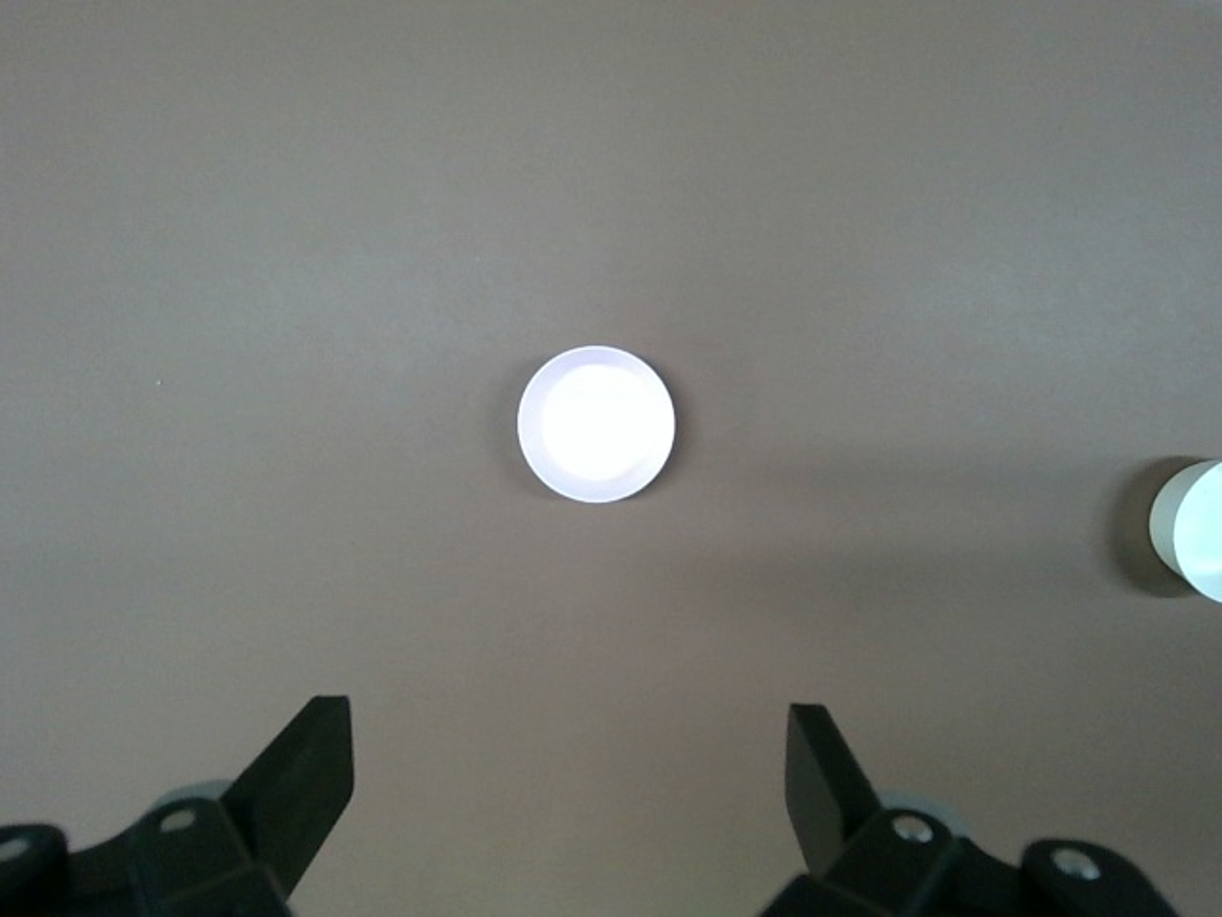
(1) Measure the width of the white bowl at (596, 423) from the image. In mm, please.
Solution: About 125 millimeters
(2) The white bowl at (596, 423) — depth in mm?
Solution: About 604 millimeters
